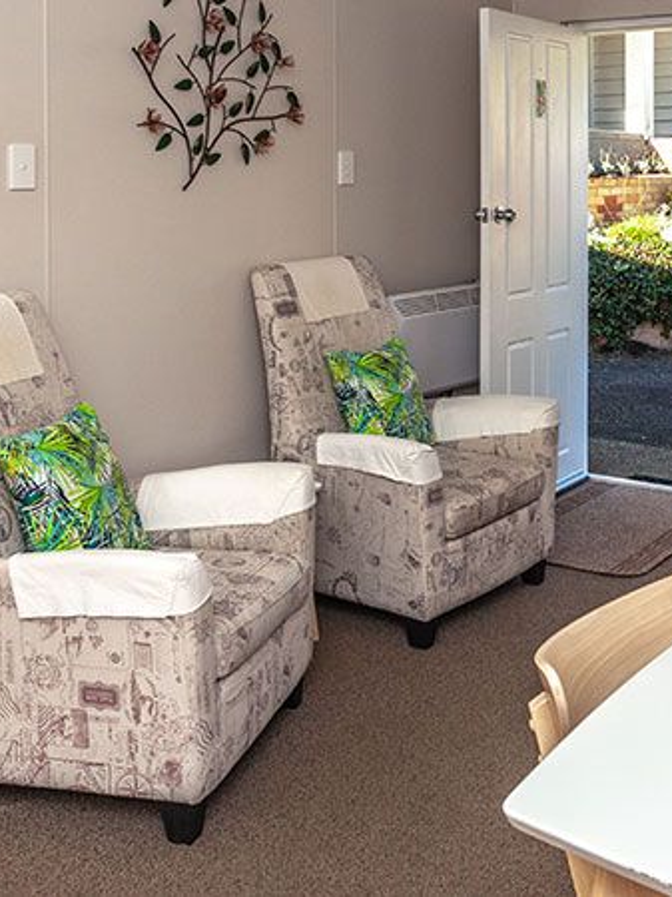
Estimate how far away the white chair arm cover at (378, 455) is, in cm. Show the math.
Opposite edges: (314, 442), (442, 469)
Physical size ≈ 36.5 cm
Size in the image = sqrt((442 - 314)^2 + (469 - 442)^2) = 131 px
Focal length ≈ 1490 px
Depth = focal length * physical size / size in the image = 1490 * 36.5 / 131 = 415.2 cm
